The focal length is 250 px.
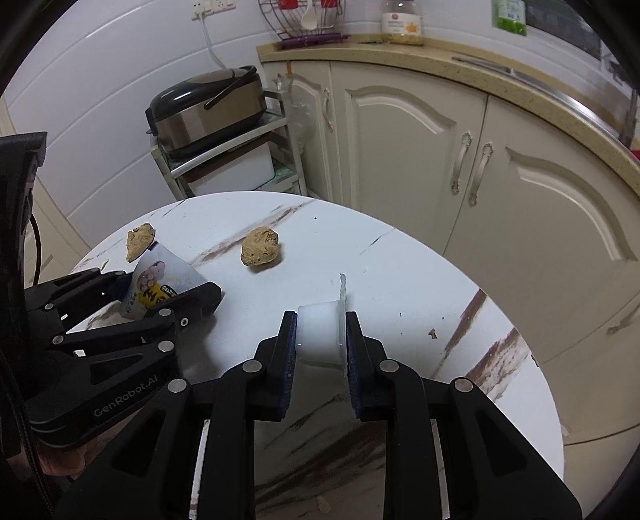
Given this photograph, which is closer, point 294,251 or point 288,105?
point 294,251

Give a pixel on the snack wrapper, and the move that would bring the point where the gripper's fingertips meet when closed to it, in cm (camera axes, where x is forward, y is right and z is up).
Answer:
[161,282], offset (0.1, -9.7, 2.2)

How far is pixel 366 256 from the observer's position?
0.15m

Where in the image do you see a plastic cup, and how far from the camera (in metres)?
(320,332), 0.110 metres

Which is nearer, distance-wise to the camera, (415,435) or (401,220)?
(415,435)

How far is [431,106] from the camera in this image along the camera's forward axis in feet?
1.16

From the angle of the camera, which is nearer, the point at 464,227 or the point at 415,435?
the point at 415,435

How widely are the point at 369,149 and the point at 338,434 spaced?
613mm

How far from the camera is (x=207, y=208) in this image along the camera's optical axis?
21.0cm

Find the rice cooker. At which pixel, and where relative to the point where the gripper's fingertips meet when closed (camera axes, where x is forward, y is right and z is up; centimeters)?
(208,107), offset (36.4, -27.4, 41.3)

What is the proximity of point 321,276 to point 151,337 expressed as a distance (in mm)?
100

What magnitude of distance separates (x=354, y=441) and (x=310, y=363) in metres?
0.04

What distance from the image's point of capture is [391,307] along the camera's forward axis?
130 mm

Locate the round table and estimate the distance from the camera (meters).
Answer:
(400, 256), 0.150 meters

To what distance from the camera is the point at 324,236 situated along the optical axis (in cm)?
16.8

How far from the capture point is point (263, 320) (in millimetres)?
135

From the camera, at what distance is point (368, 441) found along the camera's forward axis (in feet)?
0.29

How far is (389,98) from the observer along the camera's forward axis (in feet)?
1.38

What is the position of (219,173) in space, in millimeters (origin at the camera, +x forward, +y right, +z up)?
(671, -296, 256)

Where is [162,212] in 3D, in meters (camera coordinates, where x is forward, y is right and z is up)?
(0.224, -0.166, 0.049)

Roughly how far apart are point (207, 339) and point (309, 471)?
0.09 meters
